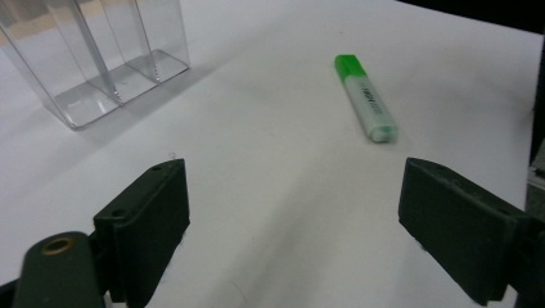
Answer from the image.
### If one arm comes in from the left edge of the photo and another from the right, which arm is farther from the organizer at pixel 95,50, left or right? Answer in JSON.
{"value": "right"}

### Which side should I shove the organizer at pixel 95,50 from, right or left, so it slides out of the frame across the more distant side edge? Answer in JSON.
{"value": "left"}

